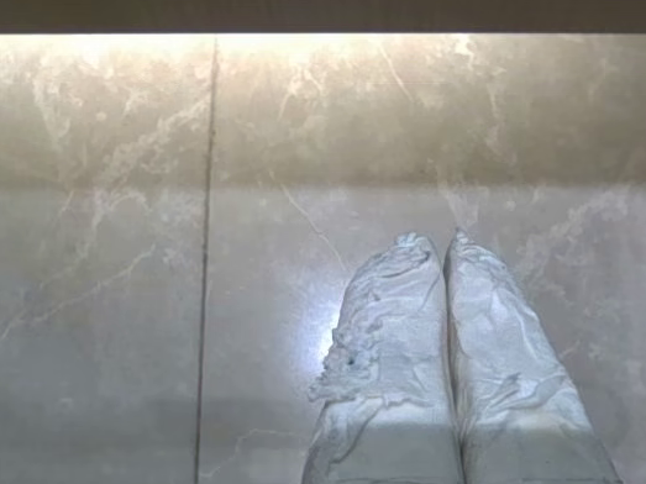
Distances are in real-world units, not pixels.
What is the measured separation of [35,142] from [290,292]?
1.020 ft

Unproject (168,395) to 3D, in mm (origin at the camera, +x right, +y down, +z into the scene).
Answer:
(-149, 150, 773)

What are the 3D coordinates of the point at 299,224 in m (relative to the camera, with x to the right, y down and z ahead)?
(-0.023, -0.017, 0.808)

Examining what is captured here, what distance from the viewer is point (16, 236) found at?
0.829 meters

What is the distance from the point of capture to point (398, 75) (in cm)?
83.9

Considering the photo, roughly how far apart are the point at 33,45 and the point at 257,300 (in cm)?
36.6

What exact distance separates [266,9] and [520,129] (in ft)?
1.059

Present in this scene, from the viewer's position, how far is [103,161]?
0.842 meters

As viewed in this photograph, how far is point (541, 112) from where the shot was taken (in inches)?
32.22

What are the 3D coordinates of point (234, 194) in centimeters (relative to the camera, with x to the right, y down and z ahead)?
(-8.9, -4.7, 82.1)

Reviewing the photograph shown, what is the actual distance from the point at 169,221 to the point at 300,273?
0.472 ft

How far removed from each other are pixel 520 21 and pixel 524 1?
0.027m

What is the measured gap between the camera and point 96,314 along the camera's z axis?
2.627 feet

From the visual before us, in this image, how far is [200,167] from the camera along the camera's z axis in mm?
831

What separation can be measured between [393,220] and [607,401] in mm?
273

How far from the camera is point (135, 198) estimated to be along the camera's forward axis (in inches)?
32.64

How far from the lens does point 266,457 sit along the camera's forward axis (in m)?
0.750

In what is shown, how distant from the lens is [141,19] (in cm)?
63.6
